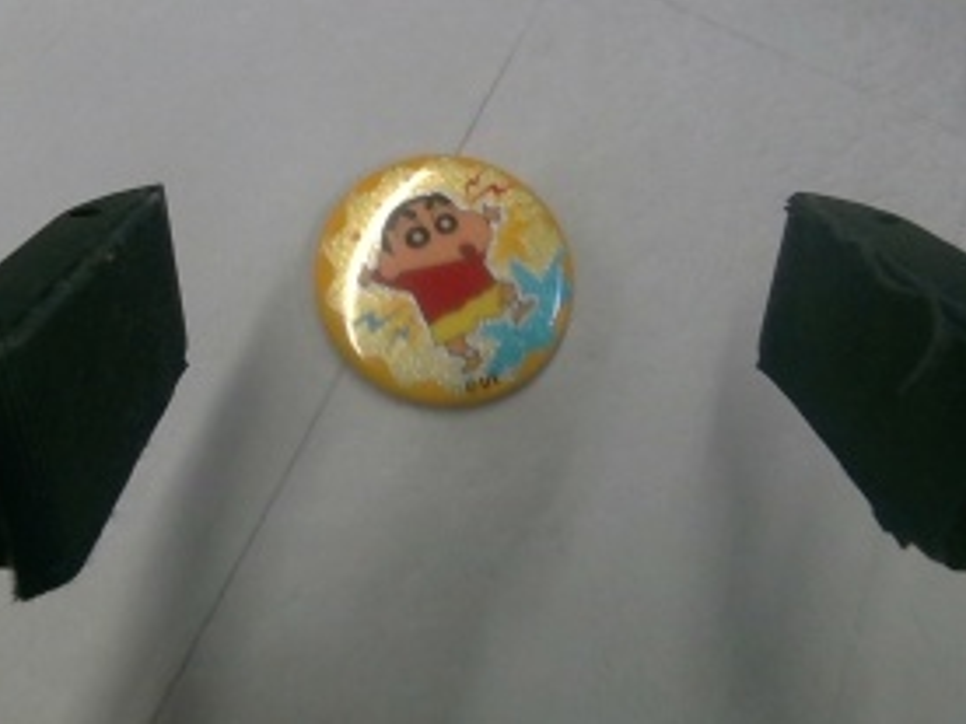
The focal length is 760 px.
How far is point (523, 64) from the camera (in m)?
0.150
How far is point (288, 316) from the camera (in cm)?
13.0
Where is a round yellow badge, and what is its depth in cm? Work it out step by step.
Position in the image: (442, 260)
Opposite edges: (316, 279), (572, 279)
Apparent span = 572 − 316 = 256 px
Physical span ≈ 4.4 cm
Distance from the camera = focal length × physical span ÷ apparent span = 760 × 4.4 ÷ 256 = 13.1 cm
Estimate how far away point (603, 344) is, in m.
0.133
